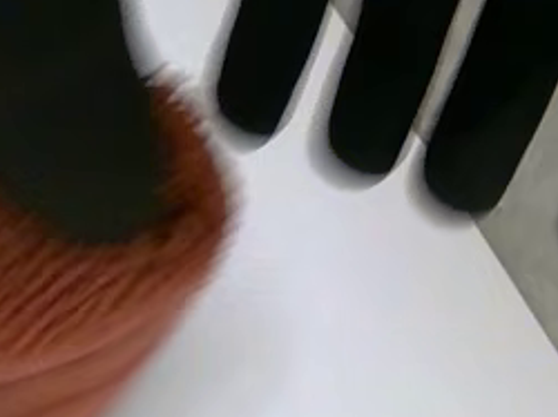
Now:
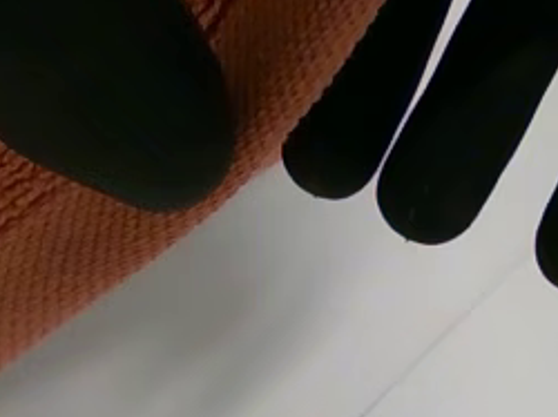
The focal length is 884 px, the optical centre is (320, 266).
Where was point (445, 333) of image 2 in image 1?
out of view
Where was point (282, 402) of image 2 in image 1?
out of view
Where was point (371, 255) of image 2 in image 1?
out of view
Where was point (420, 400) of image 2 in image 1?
out of view
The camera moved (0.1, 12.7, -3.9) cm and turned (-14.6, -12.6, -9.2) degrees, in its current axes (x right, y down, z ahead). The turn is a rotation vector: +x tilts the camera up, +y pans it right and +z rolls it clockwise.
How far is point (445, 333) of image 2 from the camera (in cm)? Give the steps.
Same point in image 1: out of view, so can't triangulate
Depth by eye ≈ 30.2 cm
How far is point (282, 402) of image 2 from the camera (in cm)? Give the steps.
Same point in image 1: out of view, so can't triangulate
Depth by eye ≈ 24.7 cm
